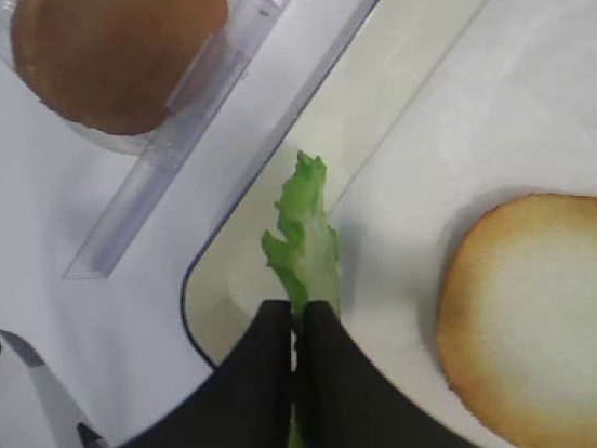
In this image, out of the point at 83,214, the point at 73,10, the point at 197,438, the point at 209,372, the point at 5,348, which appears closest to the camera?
the point at 197,438

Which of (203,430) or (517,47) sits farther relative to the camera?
(517,47)

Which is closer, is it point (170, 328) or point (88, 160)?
point (170, 328)

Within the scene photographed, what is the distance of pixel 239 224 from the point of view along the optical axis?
0.24 m

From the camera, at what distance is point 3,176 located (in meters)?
0.34

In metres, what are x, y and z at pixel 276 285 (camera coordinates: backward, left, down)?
(-0.252, 0.011, 0.029)

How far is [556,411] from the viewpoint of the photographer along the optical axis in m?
0.18

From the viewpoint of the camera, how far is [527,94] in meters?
0.20

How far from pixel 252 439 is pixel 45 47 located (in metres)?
0.18

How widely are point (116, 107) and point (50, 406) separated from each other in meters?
0.24

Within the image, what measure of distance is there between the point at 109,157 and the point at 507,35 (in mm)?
213

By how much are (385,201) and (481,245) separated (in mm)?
48

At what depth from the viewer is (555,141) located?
0.659 feet

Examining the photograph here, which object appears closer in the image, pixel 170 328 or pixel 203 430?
pixel 203 430

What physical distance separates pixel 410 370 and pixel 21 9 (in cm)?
20.2

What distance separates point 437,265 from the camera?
218 millimetres

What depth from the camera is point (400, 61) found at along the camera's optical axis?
0.739ft

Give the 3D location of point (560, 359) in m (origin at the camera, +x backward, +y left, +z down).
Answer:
(-0.184, -0.091, 0.047)

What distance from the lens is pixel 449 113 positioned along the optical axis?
21.7 cm

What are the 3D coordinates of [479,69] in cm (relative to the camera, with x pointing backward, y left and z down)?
(-21.3, -7.3, -6.2)

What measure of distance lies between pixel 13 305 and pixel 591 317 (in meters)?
0.31

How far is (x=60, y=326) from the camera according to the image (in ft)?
1.02

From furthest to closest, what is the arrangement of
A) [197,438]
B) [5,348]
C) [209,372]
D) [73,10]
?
[5,348] → [209,372] → [73,10] → [197,438]
